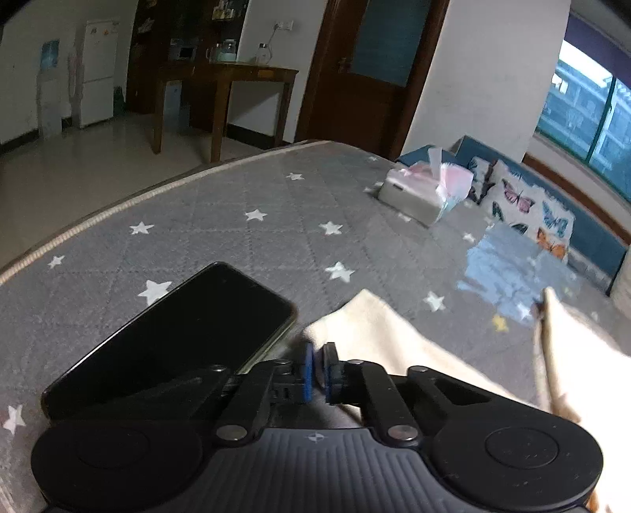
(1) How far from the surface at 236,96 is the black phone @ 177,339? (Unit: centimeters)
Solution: 281 cm.
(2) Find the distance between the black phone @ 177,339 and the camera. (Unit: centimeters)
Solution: 16 cm.
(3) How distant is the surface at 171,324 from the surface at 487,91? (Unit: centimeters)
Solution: 207 cm.
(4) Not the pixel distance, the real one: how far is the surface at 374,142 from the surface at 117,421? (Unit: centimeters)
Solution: 233 cm.
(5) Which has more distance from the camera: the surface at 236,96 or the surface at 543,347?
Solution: The surface at 236,96.
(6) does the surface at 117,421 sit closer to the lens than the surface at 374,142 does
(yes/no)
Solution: Yes.
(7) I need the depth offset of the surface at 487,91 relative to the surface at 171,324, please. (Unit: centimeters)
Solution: 119 cm.
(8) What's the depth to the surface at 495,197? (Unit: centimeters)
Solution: 126 cm.
